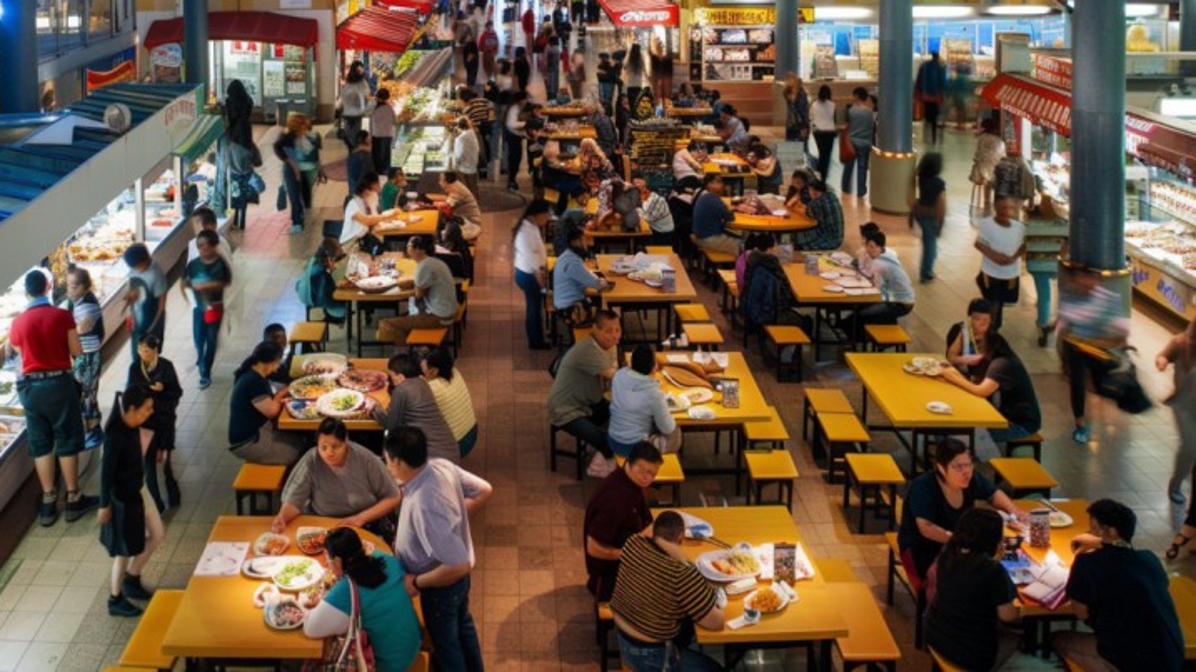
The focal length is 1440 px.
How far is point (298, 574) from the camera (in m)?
7.414
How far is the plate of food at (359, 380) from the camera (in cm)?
1036.7
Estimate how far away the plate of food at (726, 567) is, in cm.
751.6
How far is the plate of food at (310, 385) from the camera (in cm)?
1027.3
